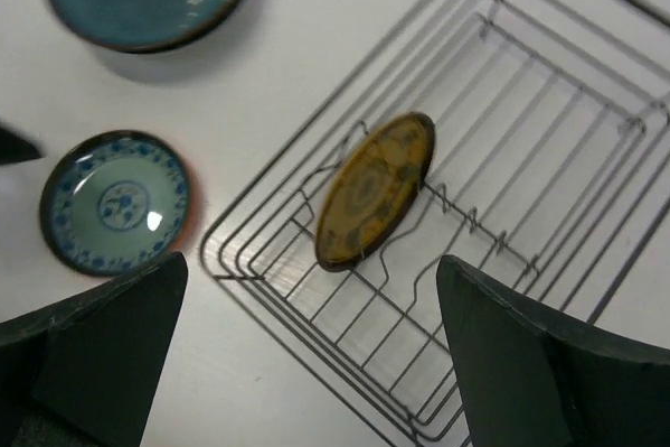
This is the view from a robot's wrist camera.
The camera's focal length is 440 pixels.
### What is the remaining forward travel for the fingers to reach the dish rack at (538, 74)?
approx. 334mm

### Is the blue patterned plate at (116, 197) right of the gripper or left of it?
left

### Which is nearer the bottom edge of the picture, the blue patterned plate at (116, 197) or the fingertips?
the fingertips

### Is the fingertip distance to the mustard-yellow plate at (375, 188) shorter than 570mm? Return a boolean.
true

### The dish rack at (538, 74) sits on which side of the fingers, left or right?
right

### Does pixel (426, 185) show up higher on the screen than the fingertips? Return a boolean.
true

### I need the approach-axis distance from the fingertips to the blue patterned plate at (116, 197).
approx. 207mm

